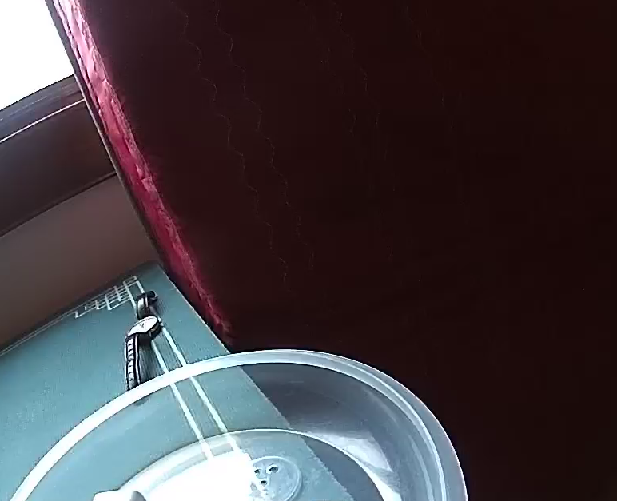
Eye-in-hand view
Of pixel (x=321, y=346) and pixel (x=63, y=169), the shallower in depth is pixel (x=321, y=346).
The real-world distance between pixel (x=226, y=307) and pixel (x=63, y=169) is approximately 32.6 cm.
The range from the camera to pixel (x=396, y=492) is 18.6 cm.
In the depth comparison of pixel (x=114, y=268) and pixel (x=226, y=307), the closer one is pixel (x=226, y=307).
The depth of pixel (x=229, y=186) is 39.7 cm.
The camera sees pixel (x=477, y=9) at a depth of 46.8 cm.
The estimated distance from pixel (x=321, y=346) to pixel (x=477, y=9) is 39.6 cm.
